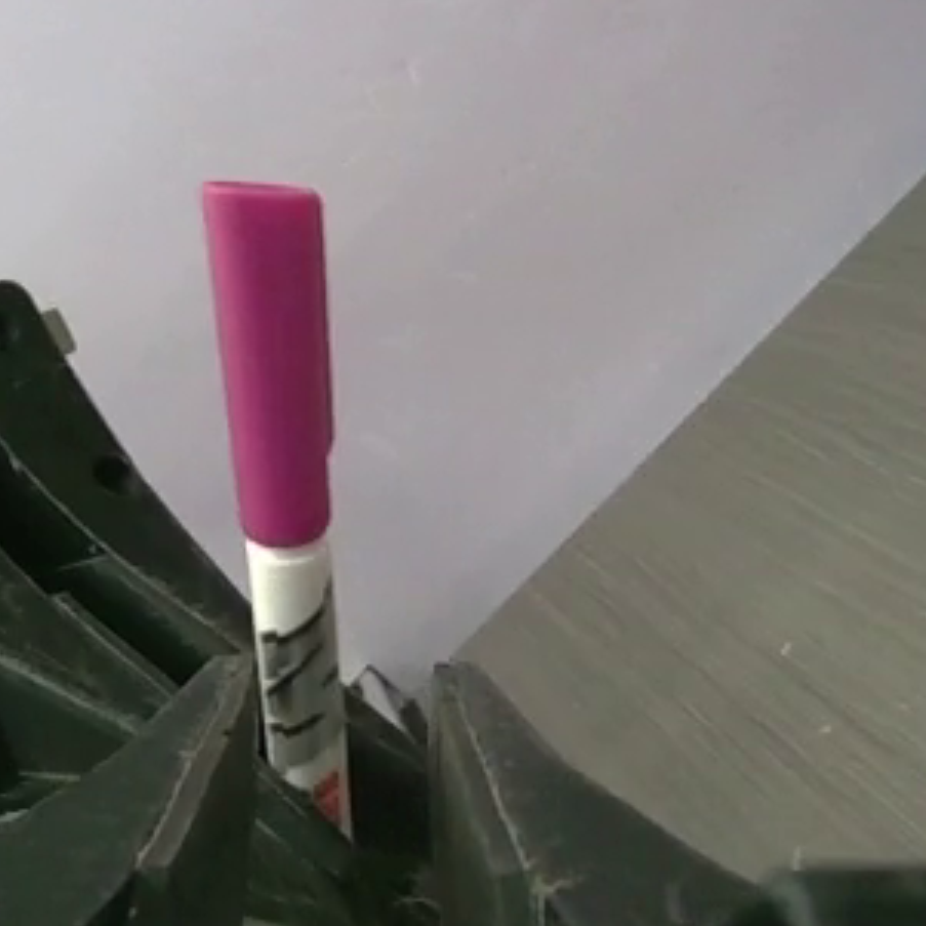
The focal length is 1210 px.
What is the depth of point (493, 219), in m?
0.745
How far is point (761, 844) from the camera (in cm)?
49.0
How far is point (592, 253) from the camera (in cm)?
76.4
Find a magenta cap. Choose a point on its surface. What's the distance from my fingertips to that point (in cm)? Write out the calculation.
Where the fingertips would meet: at (341, 685), depth: about 14.9 cm
Magenta cap: at (263, 232), depth: about 11.9 cm
Ahead = object depth - fingertip depth = 11.9 - 14.9 = -3.0 cm
Right of the fingertips: about -0.7 cm
Down from the fingertips: about -4.8 cm
Total distance = sqrt(ahead^2 + right^2 + down^2) = sqrt((-3.0)^2 + (-0.7)^2 + (-4.8)^2) = 5.7 cm
